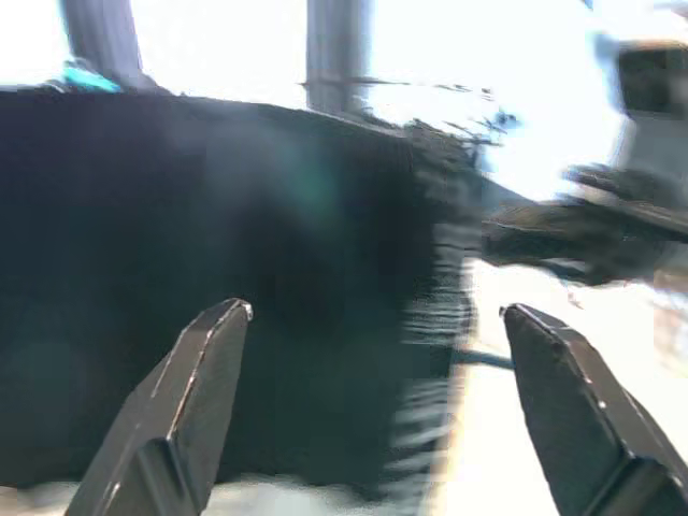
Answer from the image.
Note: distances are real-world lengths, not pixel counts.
> How far would I have to move to get from pixel (187, 458) to pixel (606, 462) in a straight line?
That's roughly 7cm.
> From this vantage point, how far off is pixel (211, 331)?
Depth: 9cm.
> Are the camera and pixel (185, 355) separated by more than 20cm?
no
> What's the z-distance of pixel (606, 462) from the camera?
I'd say 7cm.
> Tell me the distance from the camera to pixel (187, 457).
Approximately 7cm.
> Say the depth of pixel (173, 472).
I'd say 7cm.
> What's the camera's distance to pixel (187, 458)?
7cm.
> How far from pixel (191, 330) is pixel (173, 472)?
It's about 3cm.
